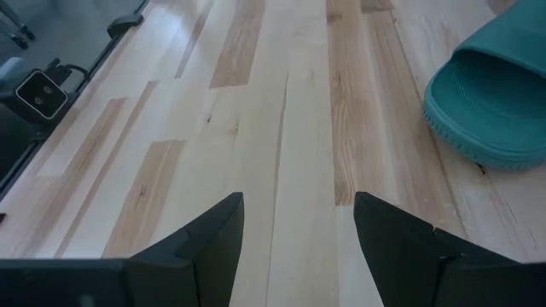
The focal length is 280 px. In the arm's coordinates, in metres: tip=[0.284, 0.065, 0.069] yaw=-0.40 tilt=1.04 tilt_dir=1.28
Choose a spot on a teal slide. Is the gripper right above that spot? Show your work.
Teal slide: pixel (486, 89)
Going straight down, the gripper lands at: (314, 267)
Gap right in the picture ~ 0.142 m
Gap up in the picture ~ 0.116 m
Picture right, in the arm's axes = (cos(yaw), sin(yaw)) = (cos(-0.40), sin(-0.40)) = (0.921, -0.389)
Picture up, in the arm's axes = (-sin(yaw), cos(yaw)) = (0.389, 0.921)
Move = gap right * picture right + gap up * picture up = 0.142 * (0.921, -0.389) + 0.116 * (0.389, 0.921) = (0.176, 0.052) m
New position = tip + move = (0.284, 0.065) + (0.176, 0.052) = (0.460, 0.117) m
Length of the move = sqrt(0.176**2 + 0.052**2) = 0.184 m
Lined up (within 0.02 m)? 0.184 >= 0.02, so no
